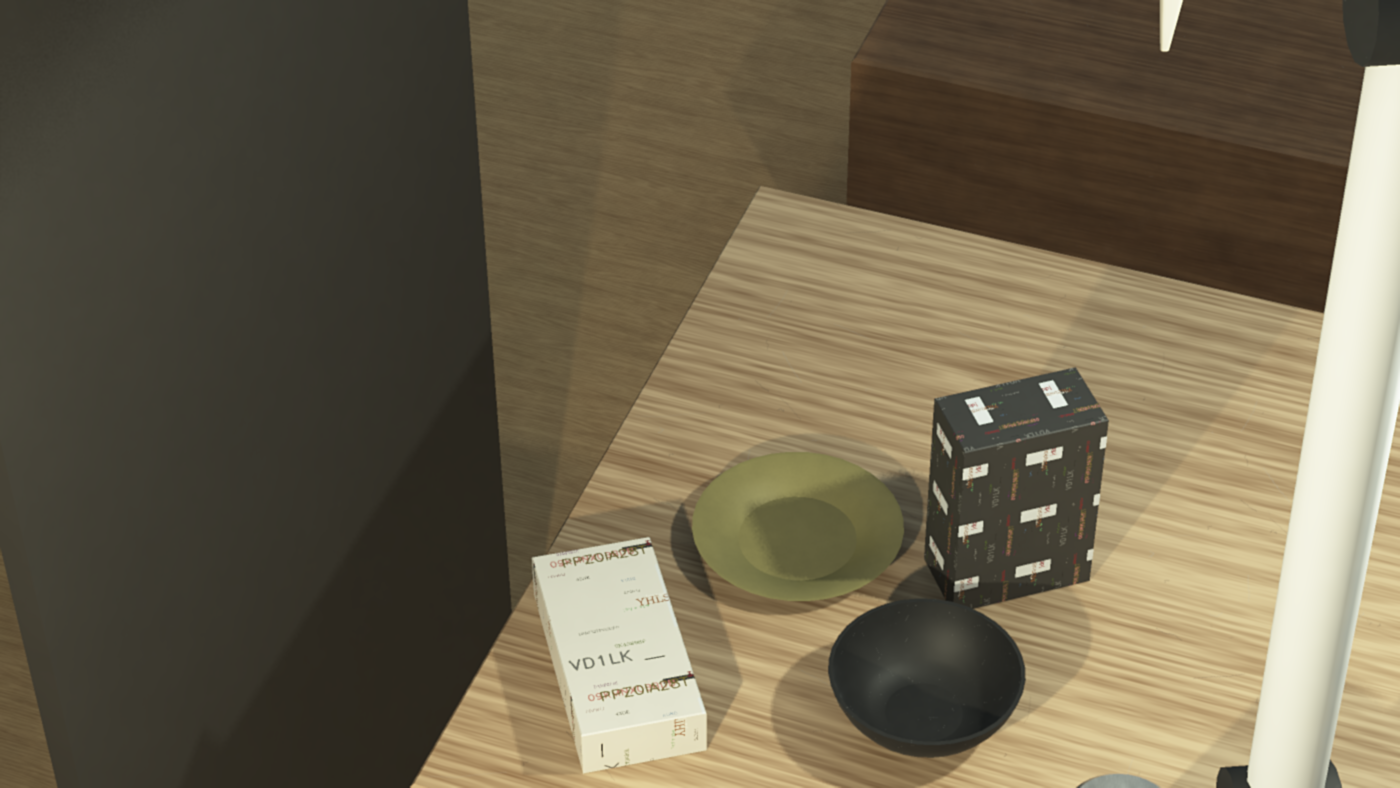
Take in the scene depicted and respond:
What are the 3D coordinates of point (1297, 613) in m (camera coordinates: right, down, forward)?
(0.343, 0.126, 1.676)

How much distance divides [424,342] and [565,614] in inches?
22.19

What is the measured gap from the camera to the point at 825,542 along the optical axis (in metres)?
2.120

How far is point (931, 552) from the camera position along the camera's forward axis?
2090 mm

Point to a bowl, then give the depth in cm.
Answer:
(926, 676), 202.2 cm

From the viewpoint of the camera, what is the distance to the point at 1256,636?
2.054m

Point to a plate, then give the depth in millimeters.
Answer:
(798, 526), 2133 millimeters

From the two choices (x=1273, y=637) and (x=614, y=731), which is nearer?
(x=1273, y=637)

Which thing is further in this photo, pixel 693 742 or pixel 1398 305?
pixel 693 742

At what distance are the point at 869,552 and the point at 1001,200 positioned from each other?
1.332 metres

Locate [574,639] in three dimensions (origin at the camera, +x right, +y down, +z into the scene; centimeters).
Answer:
(-8.6, 16.9, 200.3)

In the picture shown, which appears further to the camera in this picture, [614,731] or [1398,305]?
[614,731]

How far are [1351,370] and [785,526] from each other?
655 mm

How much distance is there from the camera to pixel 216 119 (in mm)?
2045

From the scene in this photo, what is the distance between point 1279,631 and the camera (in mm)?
1698

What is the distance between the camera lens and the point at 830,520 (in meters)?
2.137

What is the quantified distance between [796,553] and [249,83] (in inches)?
20.37

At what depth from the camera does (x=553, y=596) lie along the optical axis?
6.672 ft

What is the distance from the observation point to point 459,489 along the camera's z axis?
8.864 feet
